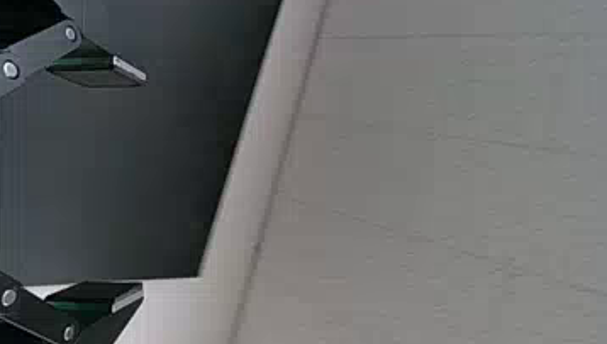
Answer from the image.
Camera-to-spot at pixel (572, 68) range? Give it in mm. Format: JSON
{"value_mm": 879}
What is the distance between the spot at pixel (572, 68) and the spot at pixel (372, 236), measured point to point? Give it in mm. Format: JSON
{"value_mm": 660}
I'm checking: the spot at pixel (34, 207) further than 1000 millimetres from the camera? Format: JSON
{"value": false}
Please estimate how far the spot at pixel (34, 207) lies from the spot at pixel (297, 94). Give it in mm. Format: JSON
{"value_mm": 864}
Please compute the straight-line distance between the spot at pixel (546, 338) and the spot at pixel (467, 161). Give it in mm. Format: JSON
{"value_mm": 452}
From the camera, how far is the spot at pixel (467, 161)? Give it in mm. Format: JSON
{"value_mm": 974}
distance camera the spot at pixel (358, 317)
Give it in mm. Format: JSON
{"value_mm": 1057}
